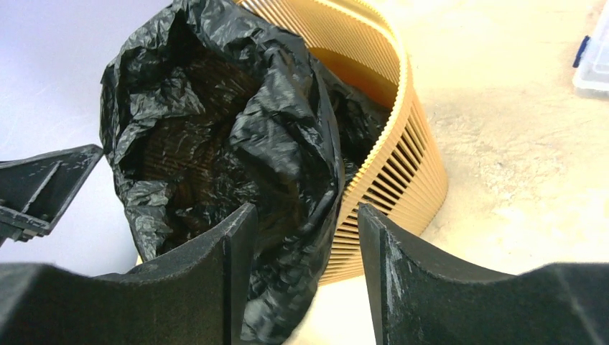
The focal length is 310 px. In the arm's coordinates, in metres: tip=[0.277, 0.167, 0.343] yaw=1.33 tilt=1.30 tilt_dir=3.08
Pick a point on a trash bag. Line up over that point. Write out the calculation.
Trash bag: at (218, 131)
Where the gripper would land: (330, 241)
Error right in the picture: about -0.164 m
Error up in the picture: about 0.152 m
Picture right, in the arm's axes = (cos(yaw), sin(yaw)) = (cos(1.33), sin(1.33)) = (0.238, 0.971)
Picture up, in the arm's axes = (-sin(yaw), cos(yaw)) = (-0.971, 0.238)
Move = error right * picture right + error up * picture up = -0.164 * (0.238, 0.971) + 0.152 * (-0.971, 0.238) = (-0.187, -0.123) m
New position = tip + move = (0.277, 0.167) + (-0.187, -0.123) = (0.090, 0.044) m
Length of the move = sqrt((-0.187)^2 + (-0.123)^2) = 0.224 m
Lined up before the move (within 0.02 m)? 0.224 >= 0.02, so no
